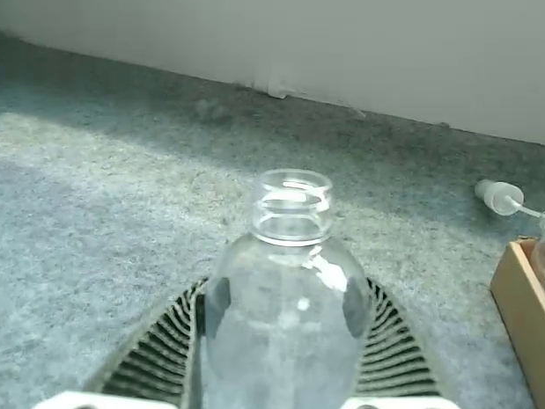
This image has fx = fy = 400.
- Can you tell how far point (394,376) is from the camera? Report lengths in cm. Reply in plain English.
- Measured from the camera, point (394,376) is 8.6 centimetres away.
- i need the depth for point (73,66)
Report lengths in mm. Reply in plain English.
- In camera coordinates, point (73,66) has a depth of 534 millimetres.
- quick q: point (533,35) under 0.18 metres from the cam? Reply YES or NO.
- NO
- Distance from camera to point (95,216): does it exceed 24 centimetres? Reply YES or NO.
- YES
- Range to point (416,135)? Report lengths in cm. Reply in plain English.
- In camera coordinates, point (416,135) has a depth of 40.8 centimetres.
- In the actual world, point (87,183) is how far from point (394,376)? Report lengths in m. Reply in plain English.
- The distance from point (87,183) to point (394,376) is 0.322 metres.
